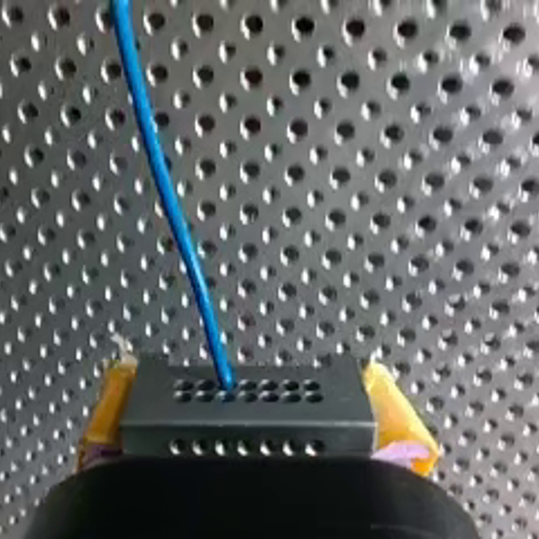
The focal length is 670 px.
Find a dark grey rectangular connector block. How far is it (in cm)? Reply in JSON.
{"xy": [293, 412], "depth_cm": 10.6}
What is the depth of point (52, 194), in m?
0.32
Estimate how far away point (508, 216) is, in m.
0.30
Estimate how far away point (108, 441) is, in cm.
10.9
